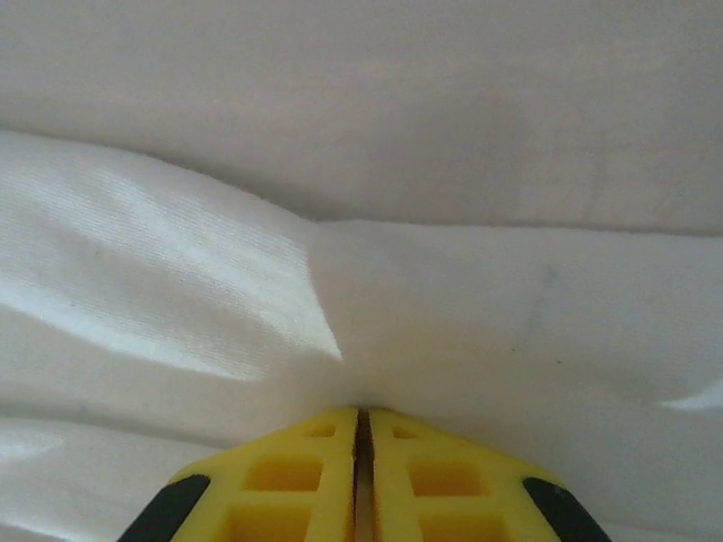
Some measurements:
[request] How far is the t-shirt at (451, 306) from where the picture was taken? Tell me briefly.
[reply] 0.081m, roughly.
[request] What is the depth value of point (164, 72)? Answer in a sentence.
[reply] The camera is 0.082m from point (164, 72).
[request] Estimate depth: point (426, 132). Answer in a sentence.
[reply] I'd estimate 0.077m.
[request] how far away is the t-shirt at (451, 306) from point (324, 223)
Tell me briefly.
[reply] Roughly 0.028m in a straight line.
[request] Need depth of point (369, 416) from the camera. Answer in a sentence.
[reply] It's roughly 0.086m from the lens.
